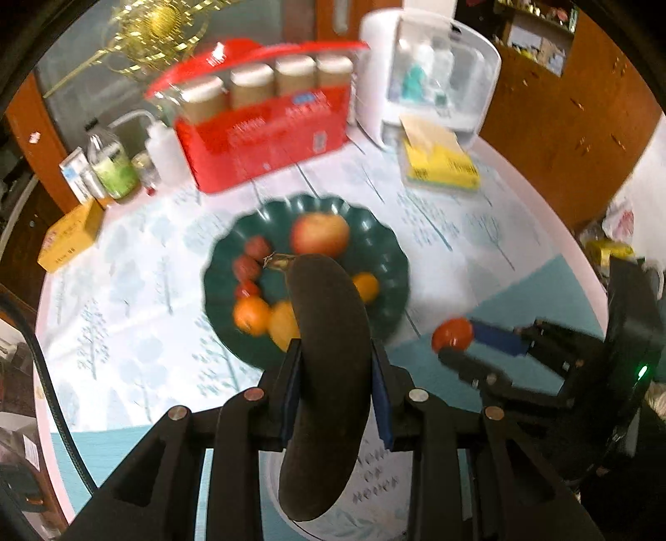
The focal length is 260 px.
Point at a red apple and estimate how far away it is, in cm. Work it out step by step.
Position in the image: (322, 233)
Edge pixels: (291, 231), (349, 237)
Apparent span = √((349 − 291)² + (237 − 231)²) = 58 px
True span ≈ 6.3 cm
Depth = focal length × true span ÷ apparent span = 260 × 6.3 ÷ 58 = 28.2 cm
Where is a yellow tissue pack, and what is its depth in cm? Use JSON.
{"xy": [433, 156], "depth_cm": 35.2}
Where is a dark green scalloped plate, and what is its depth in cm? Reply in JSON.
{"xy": [373, 250], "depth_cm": 31.8}
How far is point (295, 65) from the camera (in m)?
0.256
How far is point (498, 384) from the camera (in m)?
0.126
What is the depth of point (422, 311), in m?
0.291
